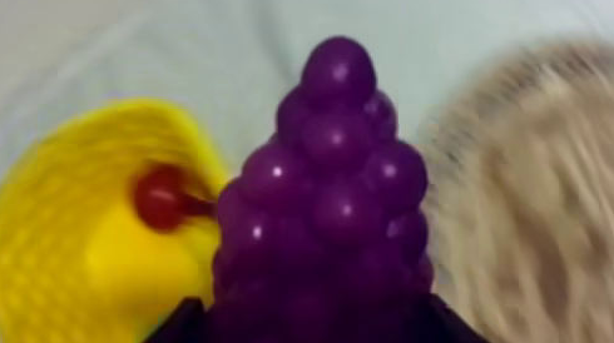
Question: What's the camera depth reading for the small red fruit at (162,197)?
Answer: ~34.8 centimeters

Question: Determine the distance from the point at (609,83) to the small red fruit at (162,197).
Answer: ~36.6 centimeters

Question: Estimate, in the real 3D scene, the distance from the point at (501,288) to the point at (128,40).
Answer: ~39.0 centimeters

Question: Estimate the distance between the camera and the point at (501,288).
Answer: ~32.2 centimeters

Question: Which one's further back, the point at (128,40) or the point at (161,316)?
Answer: the point at (128,40)

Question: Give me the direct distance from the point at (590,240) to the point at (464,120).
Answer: ~13.5 centimeters

